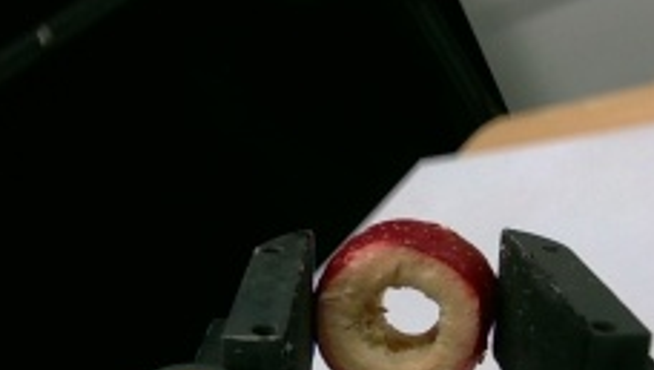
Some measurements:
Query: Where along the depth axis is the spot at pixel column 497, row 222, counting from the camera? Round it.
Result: Estimated at 43 cm.
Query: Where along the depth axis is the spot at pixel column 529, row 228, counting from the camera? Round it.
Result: Estimated at 40 cm.
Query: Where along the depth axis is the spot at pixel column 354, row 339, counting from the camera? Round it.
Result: Estimated at 9 cm.
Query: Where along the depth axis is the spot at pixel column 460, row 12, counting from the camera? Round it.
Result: Estimated at 144 cm.
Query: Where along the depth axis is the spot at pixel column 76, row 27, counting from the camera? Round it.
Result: Estimated at 125 cm.
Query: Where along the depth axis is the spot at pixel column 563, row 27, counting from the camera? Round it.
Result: Estimated at 163 cm.
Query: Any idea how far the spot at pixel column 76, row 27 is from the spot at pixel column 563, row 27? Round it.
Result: Around 116 cm, point to point.
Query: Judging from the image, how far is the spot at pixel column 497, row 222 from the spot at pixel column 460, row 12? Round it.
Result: roughly 110 cm
